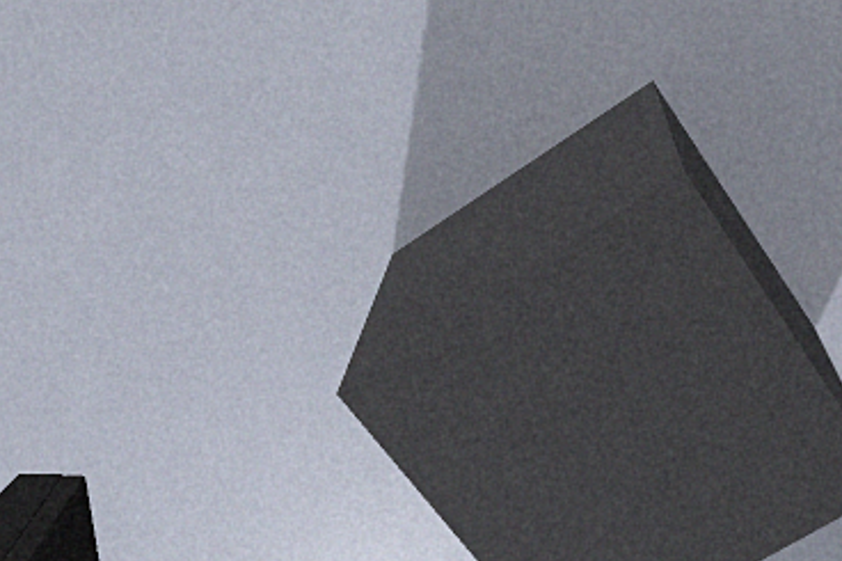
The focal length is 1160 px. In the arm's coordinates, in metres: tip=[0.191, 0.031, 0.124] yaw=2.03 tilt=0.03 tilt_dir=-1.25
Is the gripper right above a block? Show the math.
Block: pixel (607, 383)
Going straight down, the gripper lands at: (529, 385)
Error right in the picture ≈ 0.011 m
Error up in the picture ≈ 0.001 m
Picture right, in the arm's axes = (cos(yaw), sin(yaw)) = (cos(2.03), sin(2.03)) = (-0.443, 0.896)
Picture up, in the arm's axes = (-sin(yaw), cos(yaw)) = (-0.896, -0.443)
Move = error right × picture right + error up × picture up = 0.011 × (-0.443, 0.896) + 0.001 × (-0.896, -0.443) = (-0.006, 0.009) m
Goal = tip + move = (0.191, 0.031) + (-0.006, 0.009) = (0.185, 0.040) m
Distance to move = √((-0.006)² + 0.009²) = 0.011 m
Lined up (within 0.02 m)? 0.011 < 0.02, so yes
